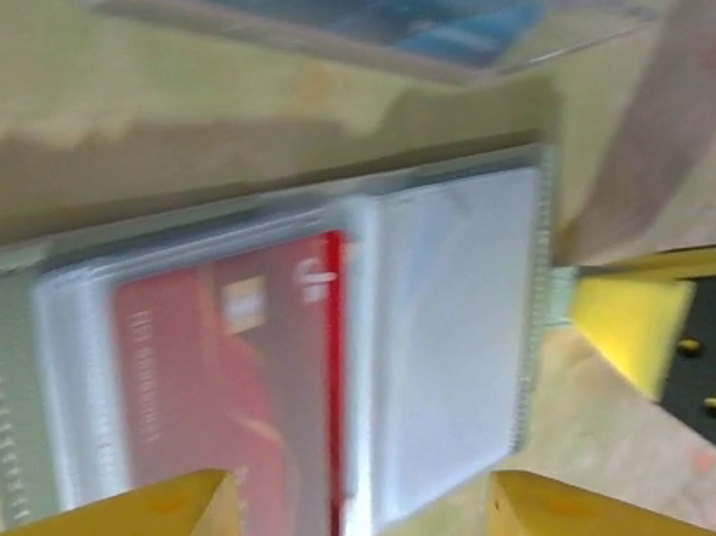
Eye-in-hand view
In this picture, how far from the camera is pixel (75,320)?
Around 0.113 m.
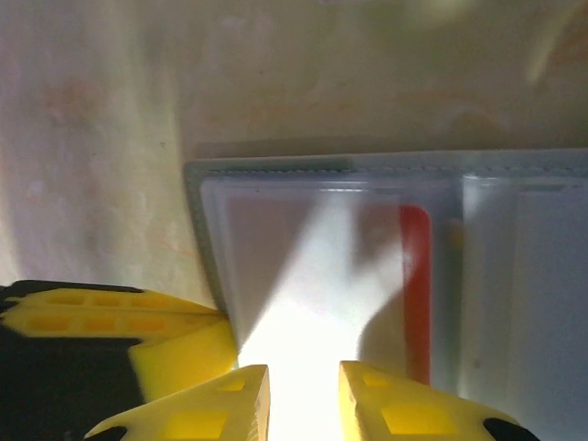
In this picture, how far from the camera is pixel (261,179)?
Around 0.105 m.
